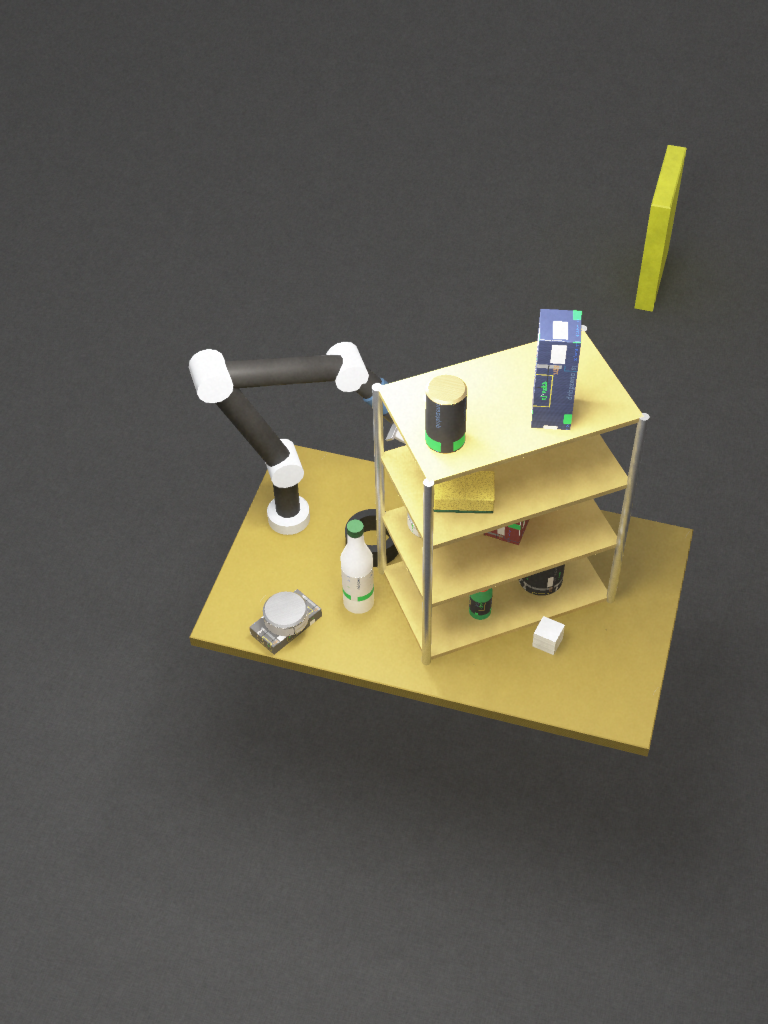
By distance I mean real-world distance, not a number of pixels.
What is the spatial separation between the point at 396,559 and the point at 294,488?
24.7 cm

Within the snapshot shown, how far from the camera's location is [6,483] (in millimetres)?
3797

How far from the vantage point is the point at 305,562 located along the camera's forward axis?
278.7 centimetres

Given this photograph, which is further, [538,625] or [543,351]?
[538,625]

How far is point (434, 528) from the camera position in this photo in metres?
2.393

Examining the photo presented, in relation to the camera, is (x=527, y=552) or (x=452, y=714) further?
(x=452, y=714)

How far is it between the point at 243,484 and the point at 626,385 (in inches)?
44.35

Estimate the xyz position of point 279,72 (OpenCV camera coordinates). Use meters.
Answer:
(-0.374, -1.571, 5.022)

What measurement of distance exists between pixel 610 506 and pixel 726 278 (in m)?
1.004

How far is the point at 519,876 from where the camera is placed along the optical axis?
3.051 metres

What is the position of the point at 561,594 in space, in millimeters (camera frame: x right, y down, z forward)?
(343, 159, 2714)

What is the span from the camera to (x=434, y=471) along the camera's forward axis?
2.253 meters

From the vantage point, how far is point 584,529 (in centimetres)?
260.1

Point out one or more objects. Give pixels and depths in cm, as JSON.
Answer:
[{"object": "can", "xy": [445, 414], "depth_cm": 220.0}]

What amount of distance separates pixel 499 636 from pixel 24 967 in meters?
1.237

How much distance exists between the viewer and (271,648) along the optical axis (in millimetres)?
2638

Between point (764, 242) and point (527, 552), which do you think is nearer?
point (527, 552)

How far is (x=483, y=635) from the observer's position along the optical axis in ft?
8.714
